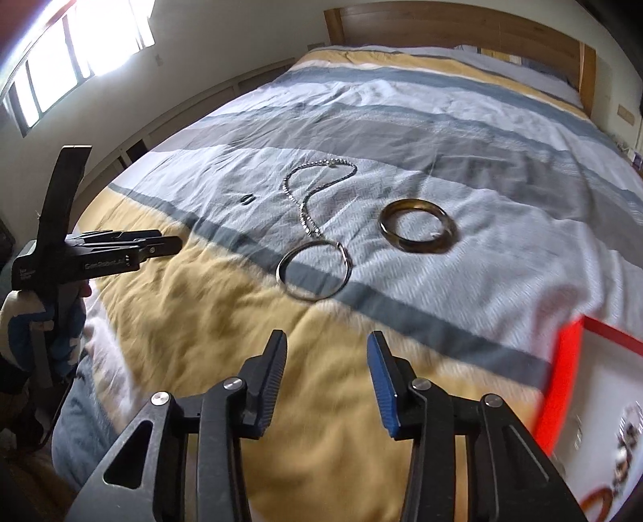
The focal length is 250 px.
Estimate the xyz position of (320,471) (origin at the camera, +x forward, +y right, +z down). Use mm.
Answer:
(124, -4, 129)

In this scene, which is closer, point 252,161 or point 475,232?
point 475,232

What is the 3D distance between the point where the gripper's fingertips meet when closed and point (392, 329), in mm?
67

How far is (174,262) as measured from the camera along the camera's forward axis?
0.270m

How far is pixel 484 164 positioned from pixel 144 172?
79.9cm

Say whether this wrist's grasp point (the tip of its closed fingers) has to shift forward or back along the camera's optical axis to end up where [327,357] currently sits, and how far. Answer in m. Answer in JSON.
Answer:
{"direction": "forward", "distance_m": 0.045}

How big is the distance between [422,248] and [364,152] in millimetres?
194

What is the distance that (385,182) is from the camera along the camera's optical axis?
279mm

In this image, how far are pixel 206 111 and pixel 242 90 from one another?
0.349m

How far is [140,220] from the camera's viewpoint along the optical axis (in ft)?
1.157

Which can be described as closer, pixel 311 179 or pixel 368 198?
pixel 368 198

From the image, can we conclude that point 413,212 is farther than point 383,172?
No

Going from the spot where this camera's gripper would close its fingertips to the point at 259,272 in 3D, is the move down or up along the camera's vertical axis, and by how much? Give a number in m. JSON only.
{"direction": "up", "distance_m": 0.038}

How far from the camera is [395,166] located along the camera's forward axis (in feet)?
0.971

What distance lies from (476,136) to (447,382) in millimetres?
399

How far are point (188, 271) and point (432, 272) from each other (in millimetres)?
253

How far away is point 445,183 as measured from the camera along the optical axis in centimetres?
25.9

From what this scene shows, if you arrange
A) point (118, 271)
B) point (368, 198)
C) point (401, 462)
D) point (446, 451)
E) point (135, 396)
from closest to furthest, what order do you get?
point (446, 451), point (401, 462), point (118, 271), point (135, 396), point (368, 198)

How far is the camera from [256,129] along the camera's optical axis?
0.484 m

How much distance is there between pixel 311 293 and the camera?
210 millimetres

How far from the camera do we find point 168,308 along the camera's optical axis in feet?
0.724

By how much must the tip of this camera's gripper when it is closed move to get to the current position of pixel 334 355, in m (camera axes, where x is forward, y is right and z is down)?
(0.044, 0.004, 0.023)

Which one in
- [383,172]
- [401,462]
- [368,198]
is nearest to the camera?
[401,462]

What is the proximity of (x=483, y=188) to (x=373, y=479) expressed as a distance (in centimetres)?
30.8

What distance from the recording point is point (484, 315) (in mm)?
161

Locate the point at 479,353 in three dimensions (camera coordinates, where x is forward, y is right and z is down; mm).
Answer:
(147, 109, 57)

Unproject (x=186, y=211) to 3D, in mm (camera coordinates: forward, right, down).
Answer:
(326, -214, -96)
